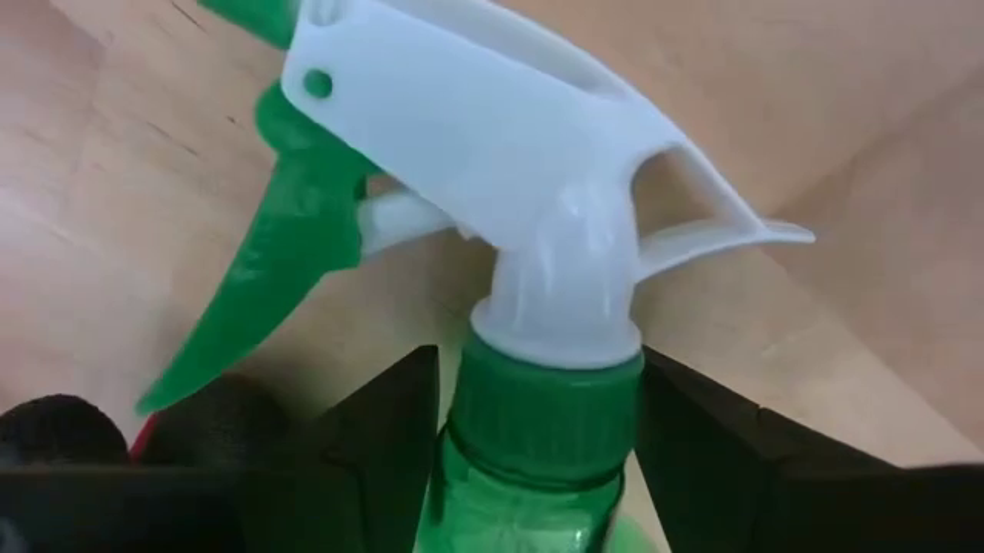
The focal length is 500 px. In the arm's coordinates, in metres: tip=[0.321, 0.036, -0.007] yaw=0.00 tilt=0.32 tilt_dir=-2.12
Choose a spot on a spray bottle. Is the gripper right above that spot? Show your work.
Spray bottle: pixel (537, 446)
Going straight down, the gripper lands at: (537, 363)
Error right in the picture: about 0.002 m
Error up in the picture: about 0.016 m (as if seen from straight overhead; perspective puts the point's pixel below the landing spot)
Picture right, in the arm's axes = (cos(yaw), sin(yaw)) = (cos(0.00), sin(0.00)) = (1.000, 0.000)
Picture up, in the arm's axes = (-sin(yaw), cos(yaw)) = (0.000, 1.000)
Move = error right * picture right + error up * picture up = 0.002 * (1.000, 0.000) + 0.016 * (0.000, 1.000) = (0.002, 0.016) m
New position = tip + move = (0.321, 0.036) + (0.002, 0.016) = (0.323, 0.052) m
Length of the move = sqrt(0.002^2 + 0.016^2) = 0.016 m
Lined up (within 0.02 m)? 0.016 < 0.02, so yes
